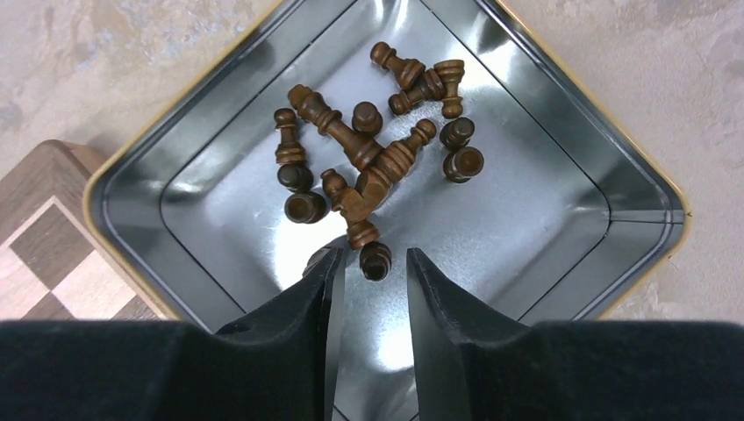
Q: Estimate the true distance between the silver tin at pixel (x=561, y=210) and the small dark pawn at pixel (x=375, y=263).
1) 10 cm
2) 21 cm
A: 1
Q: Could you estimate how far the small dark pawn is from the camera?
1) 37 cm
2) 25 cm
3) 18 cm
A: 3
